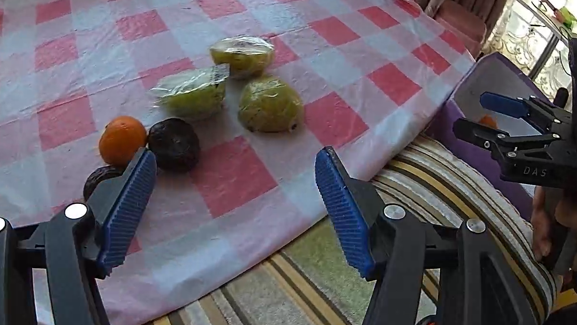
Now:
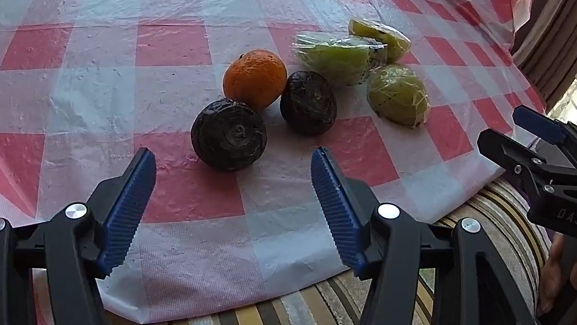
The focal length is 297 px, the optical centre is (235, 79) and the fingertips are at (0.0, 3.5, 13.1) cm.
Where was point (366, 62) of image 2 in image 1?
[213, 96]
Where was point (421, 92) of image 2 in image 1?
[287, 97]
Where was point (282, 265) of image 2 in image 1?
[177, 283]
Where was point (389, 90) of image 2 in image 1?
[253, 107]
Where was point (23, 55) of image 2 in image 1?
out of view
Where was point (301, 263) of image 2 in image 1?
[193, 278]
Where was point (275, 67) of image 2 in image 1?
[128, 131]
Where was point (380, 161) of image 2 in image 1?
[256, 175]
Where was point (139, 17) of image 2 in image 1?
[36, 104]
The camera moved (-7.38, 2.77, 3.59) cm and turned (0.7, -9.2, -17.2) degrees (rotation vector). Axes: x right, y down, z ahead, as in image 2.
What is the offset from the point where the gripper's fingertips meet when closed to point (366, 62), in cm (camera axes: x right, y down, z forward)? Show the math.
Same point in image 1: (213, 96)
Lens distortion: too large to triangulate
Depth by eye ≈ 18.6 cm
Right of the camera ≈ 8.8 cm
Down from the camera ≈ -1.2 cm
Offset = (right, down, depth) - fingertips = (8.8, -1.2, 18.6) - (0.0, 3.5, 13.1) = (8.8, -4.7, 5.5) cm
Between the fingers? no
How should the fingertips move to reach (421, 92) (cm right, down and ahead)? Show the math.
Same point in image 1: (287, 97)
Lens distortion: too large to triangulate
Depth by eye ≈ 20.6 cm
Right of the camera ≈ 15.0 cm
Down from the camera ≈ 1.0 cm
Offset = (right, down, depth) - fingertips = (15.0, 1.0, 20.6) - (0.0, 3.5, 13.1) = (15.0, -2.5, 7.5) cm
Between the fingers? no
